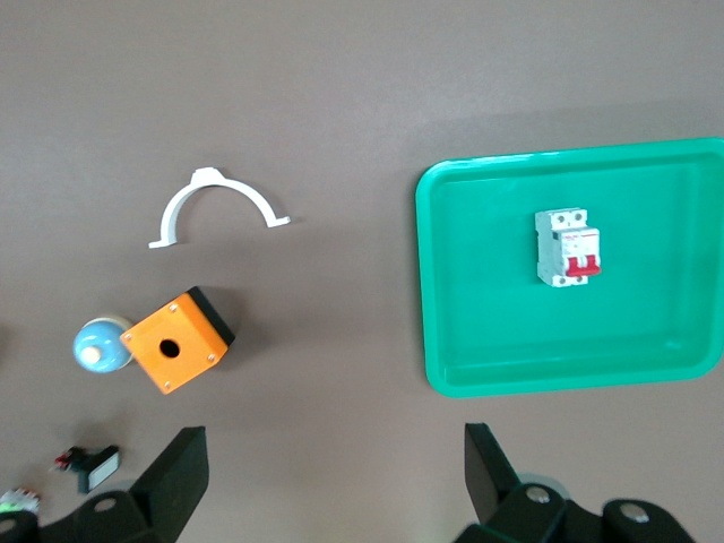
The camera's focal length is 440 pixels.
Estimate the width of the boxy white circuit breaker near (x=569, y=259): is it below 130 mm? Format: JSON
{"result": true}

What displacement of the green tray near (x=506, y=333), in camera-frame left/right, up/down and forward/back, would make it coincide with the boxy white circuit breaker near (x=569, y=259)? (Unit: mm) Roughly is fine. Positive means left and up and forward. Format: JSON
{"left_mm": -33, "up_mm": 82, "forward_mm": -87}

